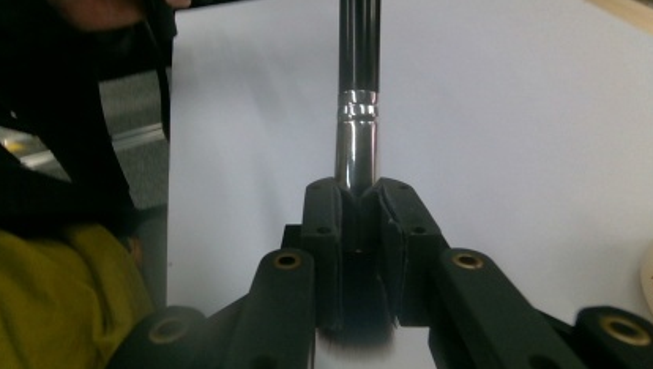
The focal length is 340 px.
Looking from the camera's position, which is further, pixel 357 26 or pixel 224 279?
pixel 224 279

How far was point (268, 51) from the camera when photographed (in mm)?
396

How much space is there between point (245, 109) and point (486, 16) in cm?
31.3

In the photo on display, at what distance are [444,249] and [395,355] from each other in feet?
0.45

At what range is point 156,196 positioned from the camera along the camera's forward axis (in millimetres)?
1209

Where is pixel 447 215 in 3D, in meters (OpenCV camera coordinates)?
(0.084, 0.021, 0.238)

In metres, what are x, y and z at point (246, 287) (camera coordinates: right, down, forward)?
(-0.050, 0.065, 0.214)

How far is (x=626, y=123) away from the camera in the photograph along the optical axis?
11.08 inches

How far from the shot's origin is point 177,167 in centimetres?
28.6

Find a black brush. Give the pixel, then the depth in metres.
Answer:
[355, 92], 0.082 metres

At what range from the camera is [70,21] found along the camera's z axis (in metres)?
0.32

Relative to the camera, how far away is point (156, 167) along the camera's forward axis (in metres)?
1.30

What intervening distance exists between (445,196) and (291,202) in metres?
0.11

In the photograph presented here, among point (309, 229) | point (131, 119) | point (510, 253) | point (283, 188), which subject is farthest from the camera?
point (131, 119)

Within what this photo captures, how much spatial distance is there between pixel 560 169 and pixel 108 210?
431 millimetres

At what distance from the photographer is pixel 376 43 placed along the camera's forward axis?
84 millimetres

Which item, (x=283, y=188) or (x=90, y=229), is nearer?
(x=283, y=188)

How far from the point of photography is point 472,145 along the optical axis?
278mm
